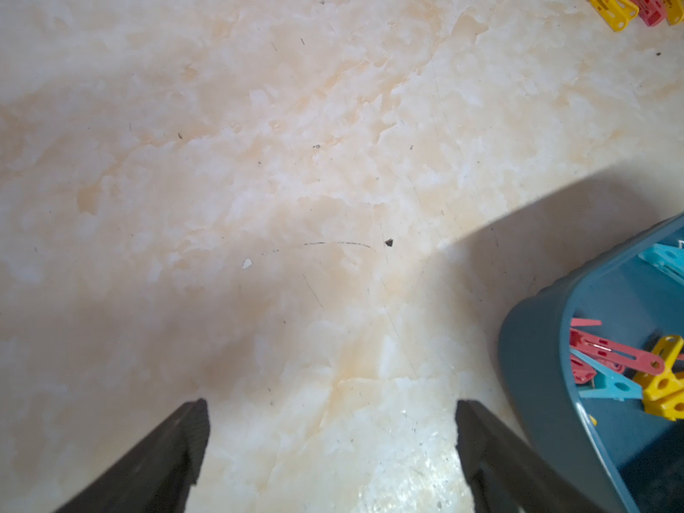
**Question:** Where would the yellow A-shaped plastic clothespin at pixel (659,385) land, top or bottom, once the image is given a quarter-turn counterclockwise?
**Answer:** top

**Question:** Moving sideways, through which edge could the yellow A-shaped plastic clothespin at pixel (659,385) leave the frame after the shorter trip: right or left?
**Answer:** right

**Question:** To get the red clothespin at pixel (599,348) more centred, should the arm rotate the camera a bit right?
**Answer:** yes

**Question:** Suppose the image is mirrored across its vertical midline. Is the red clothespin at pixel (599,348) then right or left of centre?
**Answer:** left

